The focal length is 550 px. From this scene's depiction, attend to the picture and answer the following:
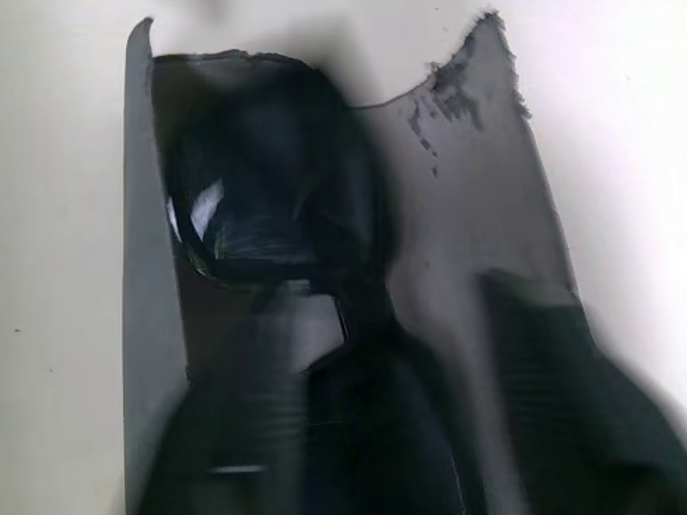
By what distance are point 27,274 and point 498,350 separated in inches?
5.04

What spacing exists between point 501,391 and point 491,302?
0.55 inches

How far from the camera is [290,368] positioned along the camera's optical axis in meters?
0.076

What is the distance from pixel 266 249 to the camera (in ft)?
0.471

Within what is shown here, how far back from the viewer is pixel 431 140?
6.53 inches

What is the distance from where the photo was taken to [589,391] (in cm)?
6.9

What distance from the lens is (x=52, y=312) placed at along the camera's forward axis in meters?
0.145

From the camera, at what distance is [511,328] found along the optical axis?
78 mm

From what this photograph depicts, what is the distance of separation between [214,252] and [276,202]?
0.073ft

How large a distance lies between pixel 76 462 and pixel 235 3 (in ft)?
0.517

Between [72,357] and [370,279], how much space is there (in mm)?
80

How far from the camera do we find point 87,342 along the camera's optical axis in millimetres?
143

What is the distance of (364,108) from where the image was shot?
16.8cm

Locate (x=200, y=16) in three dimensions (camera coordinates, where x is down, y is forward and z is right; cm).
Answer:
(-8.4, 19.1, -5.0)

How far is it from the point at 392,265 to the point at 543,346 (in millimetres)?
82

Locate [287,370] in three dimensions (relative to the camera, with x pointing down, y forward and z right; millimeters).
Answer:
(15, 75, -8)

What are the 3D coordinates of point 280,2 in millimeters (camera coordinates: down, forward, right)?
(-95, 204, -23)

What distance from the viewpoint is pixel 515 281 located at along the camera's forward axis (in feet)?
0.285
